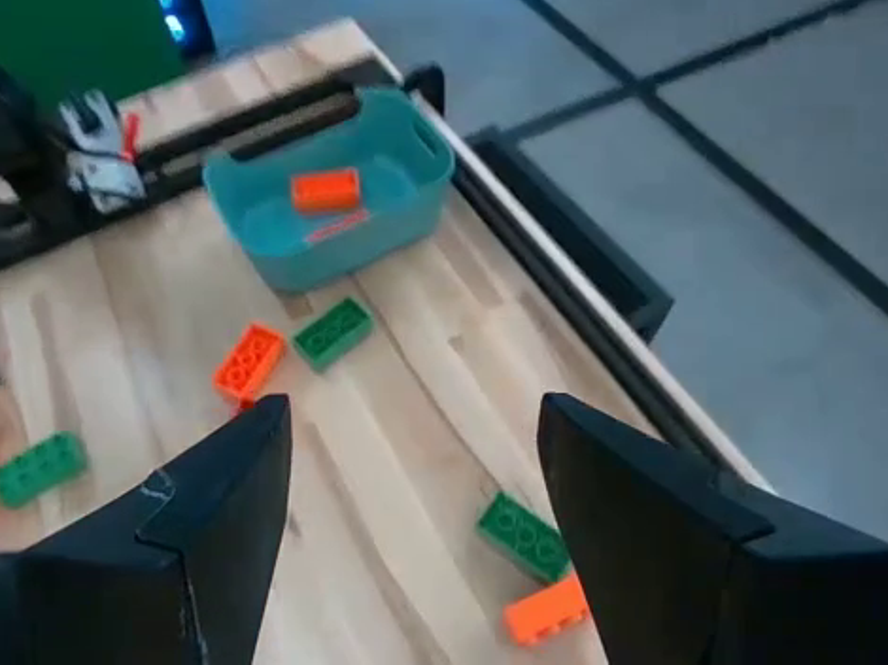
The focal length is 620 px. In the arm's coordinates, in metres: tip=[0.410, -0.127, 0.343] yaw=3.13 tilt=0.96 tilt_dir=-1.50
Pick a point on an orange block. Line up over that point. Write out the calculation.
Orange block: pixel (246, 369)
Where the gripper would land: (448, 652)
Error right in the picture ≈ -0.152 m
Error up in the picture ≈ 0.206 m
Picture right, in the arm's axes = (cos(yaw), sin(yaw)) = (cos(3.13), sin(3.13)) = (-1.000, 0.012)
Picture up, in the arm's axes = (-sin(yaw), cos(yaw)) = (-0.012, -1.000)
Move = error right × picture right + error up × picture up = -0.152 × (-1.000, 0.012) + 0.206 × (-0.012, -1.000) = (0.150, -0.208) m
New position = tip + move = (0.410, -0.127) + (0.150, -0.208) = (0.560, -0.335) m
Length of the move = √(0.150² + (-0.208)²) = 0.256 m
Lined up before moving (within 0.02 m)? 0.256 ≥ 0.02, so no
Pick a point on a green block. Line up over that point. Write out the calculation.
Green block: pixel (514, 529)
Where the gripper would land: (448, 652)
Error right in the picture ≈ 0.050 m
Error up in the picture ≈ 0.074 m
Picture right, in the arm's axes = (cos(yaw), sin(yaw)) = (cos(3.13), sin(3.13)) = (-1.000, 0.012)
Picture up, in the arm's axes = (-sin(yaw), cos(yaw)) = (-0.012, -1.000)
Move = error right × picture right + error up × picture up = 0.050 × (-1.000, 0.012) + 0.074 × (-0.012, -1.000) = (-0.051, -0.073) m
New position = tip + move = (0.410, -0.127) + (-0.051, -0.073) = (0.359, -0.200) m
Length of the move = √((-0.051)² + (-0.073)²) = 0.089 m
Lined up before moving (within 0.02 m)? 0.089 ≥ 0.02, so no
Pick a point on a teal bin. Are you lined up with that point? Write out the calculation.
Teal bin: pixel (305, 248)
Where the gripper would land: (448, 652)
Error right in the picture ≈ -0.097 m
Error up in the picture ≈ 0.283 m
Picture right, in the arm's axes = (cos(yaw), sin(yaw)) = (cos(3.13), sin(3.13)) = (-1.000, 0.012)
Picture up, in the arm's axes = (-sin(yaw), cos(yaw)) = (-0.012, -1.000)
Move = error right × picture right + error up × picture up = -0.097 × (-1.000, 0.012) + 0.283 × (-0.012, -1.000) = (0.094, -0.284) m
New position = tip + move = (0.410, -0.127) + (0.094, -0.284) = (0.504, -0.411) m
Length of the move = √(0.094² + (-0.284)²) = 0.299 m
Lined up (within 0.02 m)? 0.299 ≥ 0.02, so no
